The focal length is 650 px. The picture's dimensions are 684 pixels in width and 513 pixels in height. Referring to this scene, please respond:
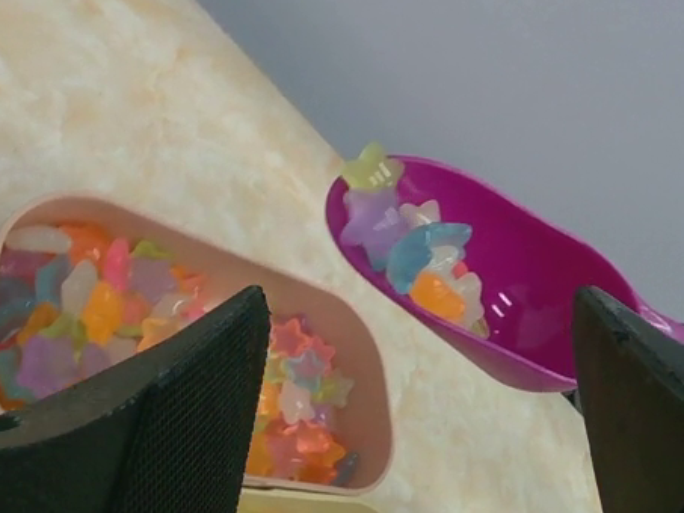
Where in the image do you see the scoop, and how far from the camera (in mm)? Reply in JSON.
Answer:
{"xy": [526, 285], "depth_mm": 228}

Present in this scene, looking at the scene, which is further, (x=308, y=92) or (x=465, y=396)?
(x=308, y=92)

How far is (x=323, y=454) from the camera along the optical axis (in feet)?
1.019

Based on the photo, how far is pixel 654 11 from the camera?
1.441ft

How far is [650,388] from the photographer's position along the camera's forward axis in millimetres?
95

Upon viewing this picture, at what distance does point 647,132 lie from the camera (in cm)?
49.4

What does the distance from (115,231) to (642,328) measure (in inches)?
8.23

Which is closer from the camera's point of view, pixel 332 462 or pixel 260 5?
pixel 332 462

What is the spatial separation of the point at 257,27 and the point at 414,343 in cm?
27.3

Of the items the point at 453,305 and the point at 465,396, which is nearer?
the point at 453,305

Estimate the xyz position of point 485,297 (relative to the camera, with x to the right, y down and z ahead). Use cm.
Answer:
(5.0, 1.4, 22.3)

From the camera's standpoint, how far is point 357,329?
0.346m

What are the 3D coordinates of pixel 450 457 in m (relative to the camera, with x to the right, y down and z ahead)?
(0.071, 0.129, 0.422)

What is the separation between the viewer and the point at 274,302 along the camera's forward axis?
1.066ft

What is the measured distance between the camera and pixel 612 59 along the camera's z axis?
46.7cm

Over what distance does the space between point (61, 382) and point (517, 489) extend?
34.3cm

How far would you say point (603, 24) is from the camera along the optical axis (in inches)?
17.87

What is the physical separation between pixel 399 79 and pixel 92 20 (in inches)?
9.31
